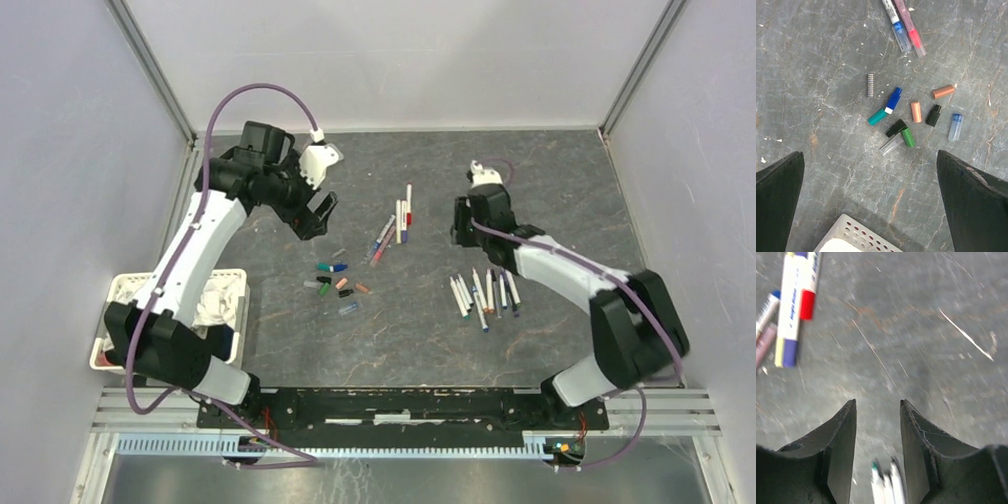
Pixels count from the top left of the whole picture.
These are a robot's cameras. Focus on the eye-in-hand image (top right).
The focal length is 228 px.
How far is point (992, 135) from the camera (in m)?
0.354
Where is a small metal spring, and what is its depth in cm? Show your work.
Pixel: (871, 84)
Edge pixels: (870, 73), (870, 97)
Size in the image = 97 - 73 = 24 px
Real size ≈ 3.6 cm
Depth = focal length × real size / size in the image = 228 × 3.6 / 24 = 34.2 cm
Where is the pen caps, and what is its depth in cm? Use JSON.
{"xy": [916, 112], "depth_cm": 34.4}
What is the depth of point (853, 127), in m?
0.362
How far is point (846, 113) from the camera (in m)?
0.358
